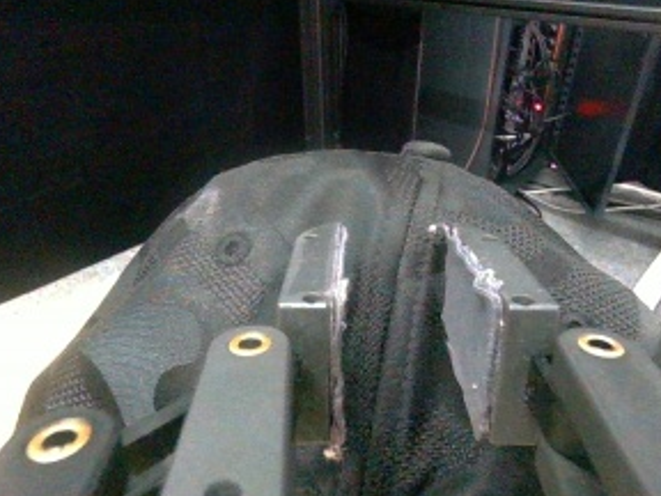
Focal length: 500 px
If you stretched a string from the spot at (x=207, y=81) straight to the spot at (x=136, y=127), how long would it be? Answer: Estimated: 0.23 m.
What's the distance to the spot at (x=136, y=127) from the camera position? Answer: The camera is 1.24 m from the spot at (x=136, y=127).
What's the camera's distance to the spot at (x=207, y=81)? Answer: 1.34 m from the camera.
